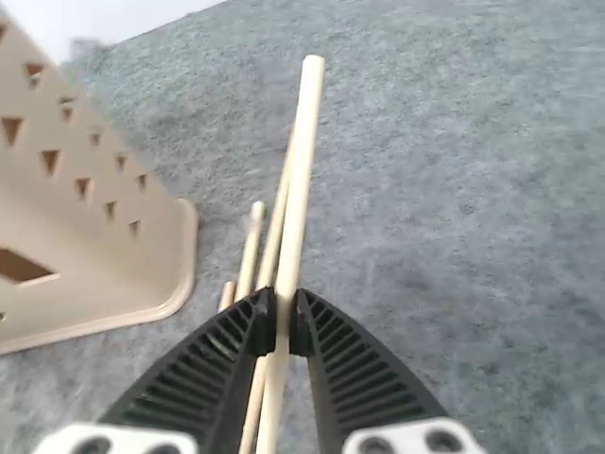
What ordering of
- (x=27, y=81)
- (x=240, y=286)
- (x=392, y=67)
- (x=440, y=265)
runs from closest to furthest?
(x=27, y=81) < (x=440, y=265) < (x=240, y=286) < (x=392, y=67)

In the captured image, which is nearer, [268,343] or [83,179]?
[268,343]

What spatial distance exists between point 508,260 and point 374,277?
0.187 ft

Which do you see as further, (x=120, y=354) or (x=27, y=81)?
(x=120, y=354)

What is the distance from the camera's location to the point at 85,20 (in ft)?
1.198

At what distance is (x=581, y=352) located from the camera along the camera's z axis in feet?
0.520

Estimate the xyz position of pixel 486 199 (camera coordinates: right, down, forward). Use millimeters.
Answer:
(81, -13, 199)

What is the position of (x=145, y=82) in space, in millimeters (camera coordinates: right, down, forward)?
(-130, -113, 333)

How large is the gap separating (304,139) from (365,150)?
0.112m

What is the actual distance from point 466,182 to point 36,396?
24.1 cm

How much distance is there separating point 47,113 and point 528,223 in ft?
0.645

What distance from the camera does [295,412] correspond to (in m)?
0.178

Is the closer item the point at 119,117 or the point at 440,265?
the point at 440,265

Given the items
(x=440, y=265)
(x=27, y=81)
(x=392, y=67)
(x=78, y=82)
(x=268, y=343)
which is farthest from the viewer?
(x=78, y=82)

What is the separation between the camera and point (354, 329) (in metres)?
0.106

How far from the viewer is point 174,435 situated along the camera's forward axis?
7.4 centimetres

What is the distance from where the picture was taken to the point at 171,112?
0.303 m

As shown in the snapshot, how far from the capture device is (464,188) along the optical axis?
20.5 centimetres

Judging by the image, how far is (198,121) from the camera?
0.946 ft

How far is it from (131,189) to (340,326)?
12.9 cm

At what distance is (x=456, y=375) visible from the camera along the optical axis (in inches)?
6.61

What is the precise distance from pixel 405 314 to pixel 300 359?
0.050 m

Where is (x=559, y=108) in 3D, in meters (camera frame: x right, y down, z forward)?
(0.123, -0.059, 0.212)
